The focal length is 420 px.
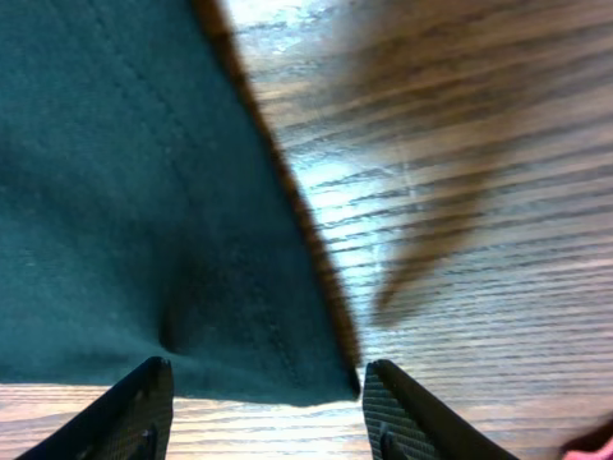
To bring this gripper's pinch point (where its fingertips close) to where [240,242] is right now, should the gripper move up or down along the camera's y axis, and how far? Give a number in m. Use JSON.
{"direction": "up", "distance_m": 0.032}

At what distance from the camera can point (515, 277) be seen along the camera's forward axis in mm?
91

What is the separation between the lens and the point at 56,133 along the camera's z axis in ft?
0.26

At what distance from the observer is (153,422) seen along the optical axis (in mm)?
80

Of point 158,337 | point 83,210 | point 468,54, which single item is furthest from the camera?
point 158,337

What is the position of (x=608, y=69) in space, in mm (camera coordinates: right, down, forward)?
(44, -24, 65)

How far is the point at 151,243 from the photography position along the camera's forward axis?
0.10 m

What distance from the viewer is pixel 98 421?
6.0 centimetres

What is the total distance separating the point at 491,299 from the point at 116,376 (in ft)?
0.38

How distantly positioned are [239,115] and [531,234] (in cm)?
6.0

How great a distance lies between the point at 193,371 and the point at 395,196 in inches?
3.15

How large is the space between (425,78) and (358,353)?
7.3 cm

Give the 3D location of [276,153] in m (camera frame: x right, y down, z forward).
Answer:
(-0.006, -0.015, 0.079)

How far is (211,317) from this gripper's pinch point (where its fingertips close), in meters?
0.02

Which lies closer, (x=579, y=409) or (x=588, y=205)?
(x=588, y=205)

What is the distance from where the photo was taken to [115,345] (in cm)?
12.0

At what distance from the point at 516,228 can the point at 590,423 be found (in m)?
0.07

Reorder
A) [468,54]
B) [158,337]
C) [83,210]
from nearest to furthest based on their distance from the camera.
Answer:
[468,54]
[83,210]
[158,337]

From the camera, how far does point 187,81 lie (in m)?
0.07

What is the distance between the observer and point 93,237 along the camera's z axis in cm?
9.5

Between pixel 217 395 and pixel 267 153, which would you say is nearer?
pixel 267 153

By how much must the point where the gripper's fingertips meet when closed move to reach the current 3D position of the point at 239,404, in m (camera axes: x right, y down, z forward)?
(-0.014, 0.025, 0.044)

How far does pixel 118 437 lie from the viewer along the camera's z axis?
6.2 cm

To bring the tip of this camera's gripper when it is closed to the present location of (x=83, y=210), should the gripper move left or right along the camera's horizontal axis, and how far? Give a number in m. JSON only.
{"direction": "left", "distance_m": 0.042}

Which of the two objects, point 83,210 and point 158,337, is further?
point 158,337

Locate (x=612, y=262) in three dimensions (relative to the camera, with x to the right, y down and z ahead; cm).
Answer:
(5.9, 0.6, 8.6)

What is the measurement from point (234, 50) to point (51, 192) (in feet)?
0.18
